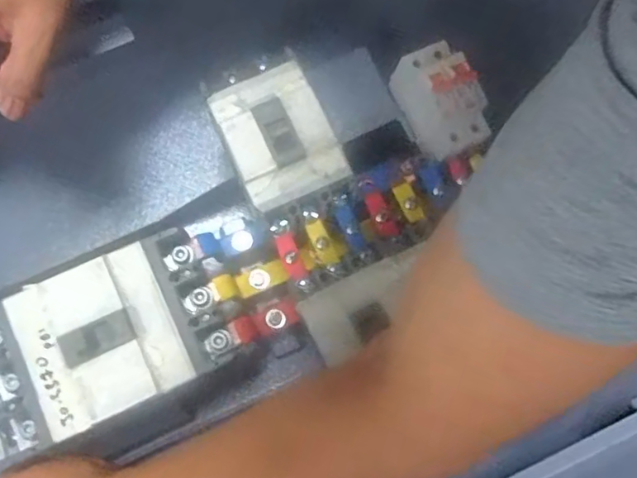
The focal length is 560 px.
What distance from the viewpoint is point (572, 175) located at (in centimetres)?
16.9

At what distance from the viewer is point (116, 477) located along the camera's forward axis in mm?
340

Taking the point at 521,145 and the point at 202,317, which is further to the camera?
the point at 202,317

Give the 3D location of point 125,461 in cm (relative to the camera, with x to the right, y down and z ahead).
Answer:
(-16.2, 18.6, 45.8)

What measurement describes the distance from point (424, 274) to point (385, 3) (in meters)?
0.40

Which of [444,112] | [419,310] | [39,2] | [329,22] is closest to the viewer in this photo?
[419,310]

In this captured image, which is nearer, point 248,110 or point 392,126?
point 248,110

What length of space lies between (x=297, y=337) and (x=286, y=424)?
0.21 meters

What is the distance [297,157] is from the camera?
40.2 centimetres

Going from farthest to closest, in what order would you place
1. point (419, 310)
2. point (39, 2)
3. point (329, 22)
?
point (329, 22) > point (39, 2) > point (419, 310)

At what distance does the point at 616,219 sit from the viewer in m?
0.17

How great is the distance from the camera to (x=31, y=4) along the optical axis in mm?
329

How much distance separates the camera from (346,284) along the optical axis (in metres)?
0.40

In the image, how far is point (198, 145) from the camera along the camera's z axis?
555 mm

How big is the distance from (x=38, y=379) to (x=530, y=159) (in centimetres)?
33.7

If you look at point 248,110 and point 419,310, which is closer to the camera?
point 419,310

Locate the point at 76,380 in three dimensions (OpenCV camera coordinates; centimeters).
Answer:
(-16.3, 9.5, 36.4)

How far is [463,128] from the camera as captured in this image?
427 mm

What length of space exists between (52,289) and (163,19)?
0.30 meters

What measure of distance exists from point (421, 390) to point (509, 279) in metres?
0.07

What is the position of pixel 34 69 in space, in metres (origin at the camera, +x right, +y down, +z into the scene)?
(-0.176, -0.105, 0.337)

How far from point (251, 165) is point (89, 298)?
0.15 meters

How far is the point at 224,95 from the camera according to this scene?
1.349 feet
